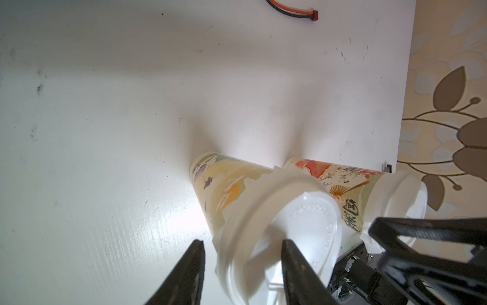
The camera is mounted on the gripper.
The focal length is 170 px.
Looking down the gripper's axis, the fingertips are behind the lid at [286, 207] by 0.01 meters.
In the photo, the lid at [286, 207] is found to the right of the gripper.
